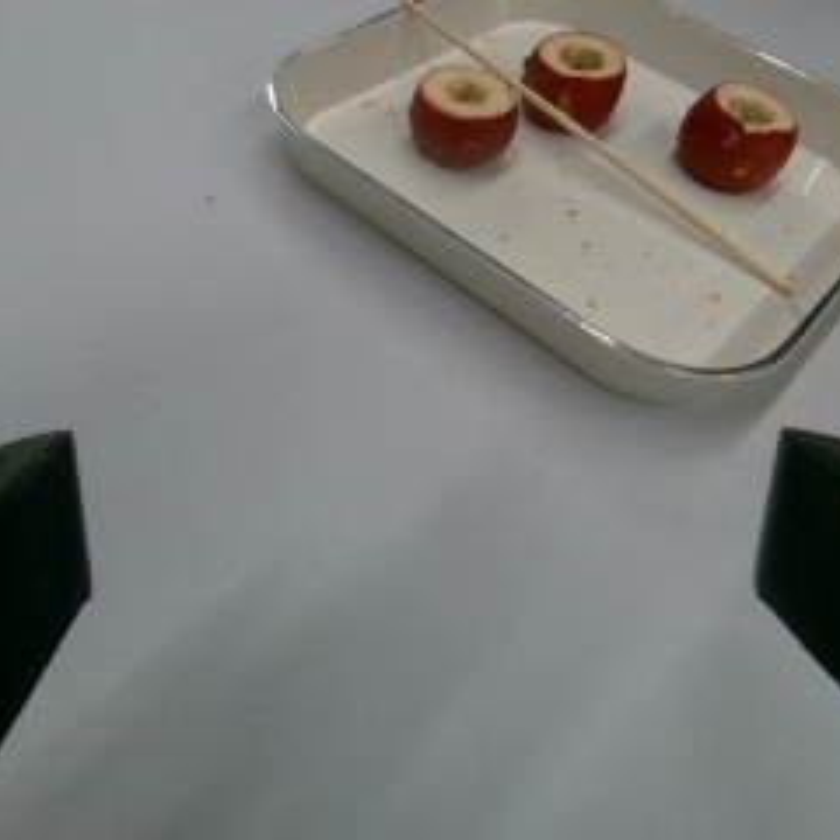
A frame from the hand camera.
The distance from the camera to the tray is 203 mm.
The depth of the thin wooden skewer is 200 mm.
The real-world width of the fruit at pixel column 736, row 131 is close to 31 mm.
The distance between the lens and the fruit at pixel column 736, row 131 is 207 mm.
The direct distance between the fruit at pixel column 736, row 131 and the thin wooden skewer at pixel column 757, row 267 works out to 39 mm.
